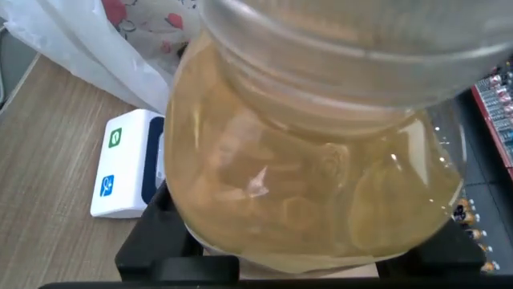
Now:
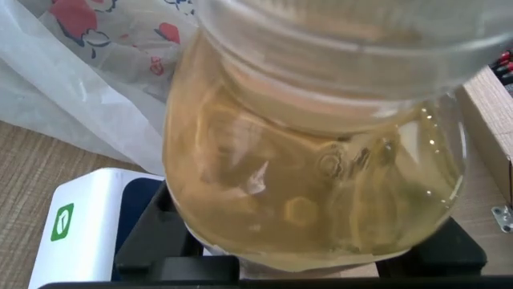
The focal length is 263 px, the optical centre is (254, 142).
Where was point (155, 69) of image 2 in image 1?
[165, 49]
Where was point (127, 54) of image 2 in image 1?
[145, 36]
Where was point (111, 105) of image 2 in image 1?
[146, 73]
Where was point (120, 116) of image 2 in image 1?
[151, 80]
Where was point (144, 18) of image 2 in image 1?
[158, 10]
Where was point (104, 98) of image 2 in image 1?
[142, 69]
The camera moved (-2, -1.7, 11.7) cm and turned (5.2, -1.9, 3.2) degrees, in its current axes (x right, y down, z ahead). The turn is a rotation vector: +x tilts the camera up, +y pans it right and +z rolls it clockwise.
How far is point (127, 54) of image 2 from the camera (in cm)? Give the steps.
Match in image 1: (145, 36)
Lens distortion: small
Without the rotation = (145, 36) rotated by (-5.2, 1.9, -3.2) degrees = (153, 70)
Shift in x = 153 − 127 = 26 px
Pixels from centre = 153 − 254 = -101 px
Depth = (focal length × move right − pixels from centre × move ahead) ÷ shift = (263 × (-2) − (-101) × 11.7) ÷ 26 = (-526 − (-1181.7)) ÷ 26 = 655.7 ÷ 26 = 25.2 cm
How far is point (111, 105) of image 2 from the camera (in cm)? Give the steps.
Match in image 1: (146, 73)
Lens distortion: small
Without the rotation = (146, 73) rotated by (-5.2, 1.9, -3.2) degrees = (155, 104)
Shift in x = 155 − 111 = 44 px
Pixels from centre = 155 − 254 = -99 px
Depth = (focal length × move right − pixels from centre × move ahead) ÷ shift = (263 × (-2) − (-99) × 11.7) ÷ 44 = (-526 − (-1158.3)) ÷ 44 = 632.3 ÷ 44 = 14.4 cm
